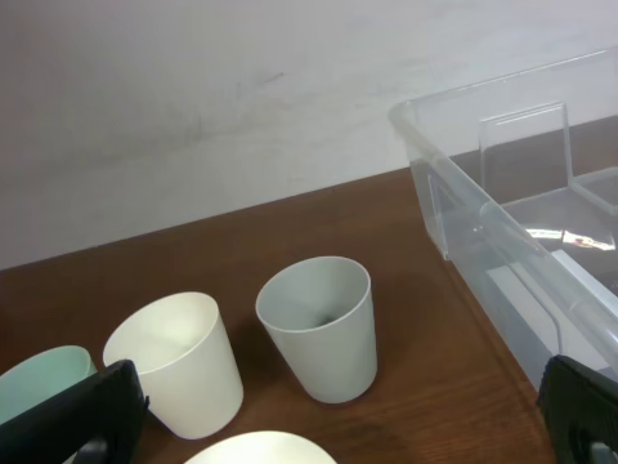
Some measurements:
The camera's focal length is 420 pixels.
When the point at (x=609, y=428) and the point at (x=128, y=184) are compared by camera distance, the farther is the point at (x=128, y=184).
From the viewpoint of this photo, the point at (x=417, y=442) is 0.254 metres away.
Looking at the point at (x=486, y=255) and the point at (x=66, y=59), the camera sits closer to the point at (x=486, y=255).
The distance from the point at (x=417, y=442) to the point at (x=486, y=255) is 0.125 metres.
